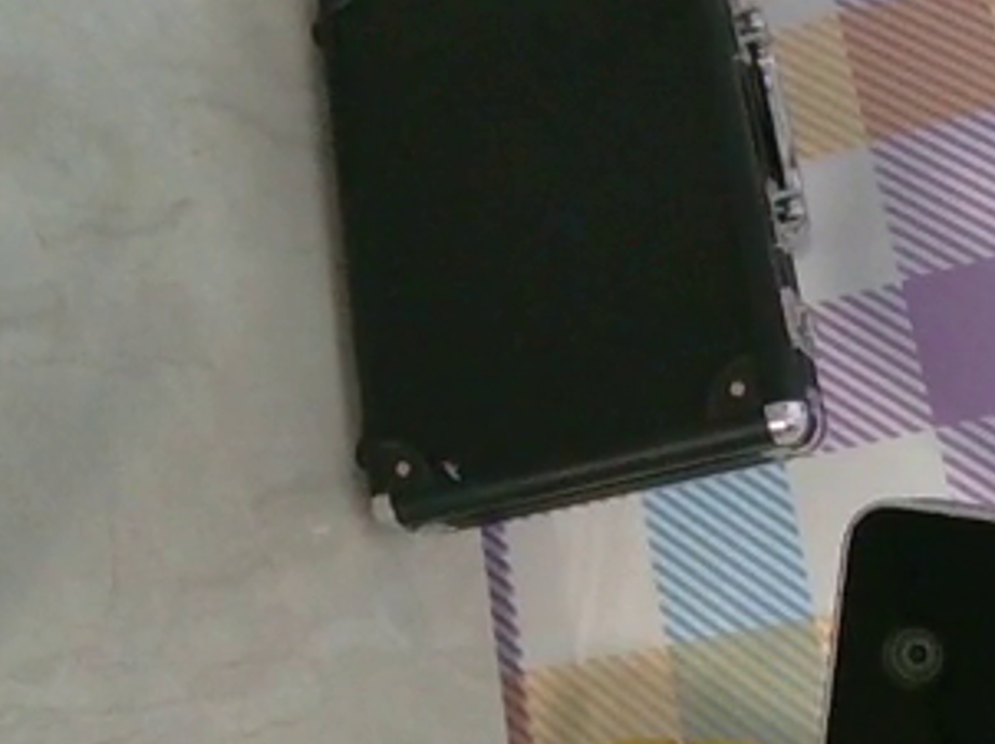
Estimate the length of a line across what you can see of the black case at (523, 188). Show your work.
Physical size: about 21.9 cm
Endpoints: (340, 206), (793, 164)
Size in pixels = sqrt((793 - 340)^2 + (206 - 164)^2) = 455 px
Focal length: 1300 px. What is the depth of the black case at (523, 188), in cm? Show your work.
Distance = focal length * physical size / size in pixels = 1300 * 21.9 / 455 = 62.6 cm
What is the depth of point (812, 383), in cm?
56.1
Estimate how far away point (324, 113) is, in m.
0.663
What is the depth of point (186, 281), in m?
0.516
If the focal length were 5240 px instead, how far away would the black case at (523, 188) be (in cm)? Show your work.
Distance = focal length * physical size / size in pixels = 5240 * 21.9 / 455 = 252.2 cm
